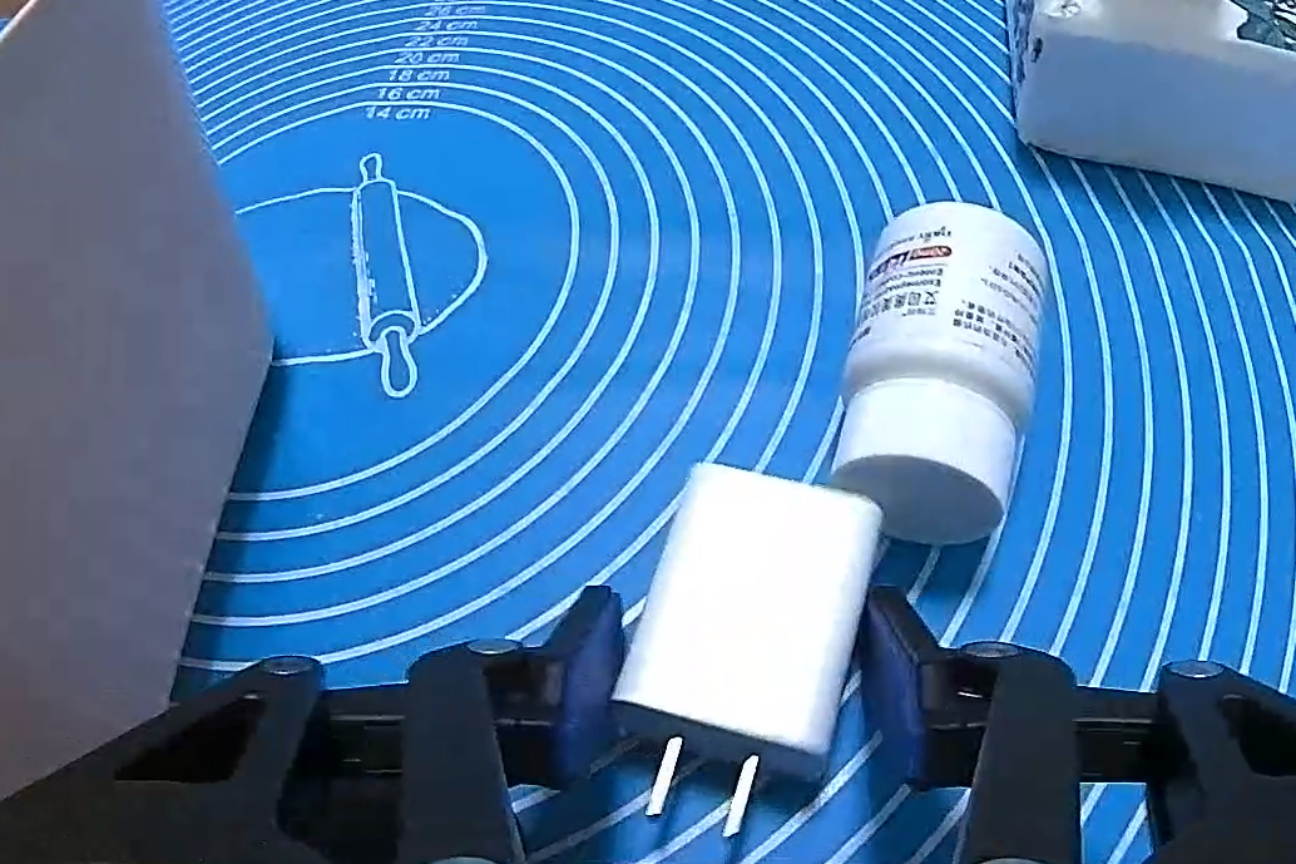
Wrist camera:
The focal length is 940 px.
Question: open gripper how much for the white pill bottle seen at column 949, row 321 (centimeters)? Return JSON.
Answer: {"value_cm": 3}

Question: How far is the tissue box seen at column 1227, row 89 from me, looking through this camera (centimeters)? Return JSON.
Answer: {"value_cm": 21}

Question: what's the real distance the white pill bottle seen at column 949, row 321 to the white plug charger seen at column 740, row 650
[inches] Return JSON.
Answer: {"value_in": 3}

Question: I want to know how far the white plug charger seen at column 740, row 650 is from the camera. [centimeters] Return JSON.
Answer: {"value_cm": 14}

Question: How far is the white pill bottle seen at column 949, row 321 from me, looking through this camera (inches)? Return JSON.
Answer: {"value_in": 7}

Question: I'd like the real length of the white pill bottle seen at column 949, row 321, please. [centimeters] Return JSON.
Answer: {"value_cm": 7}

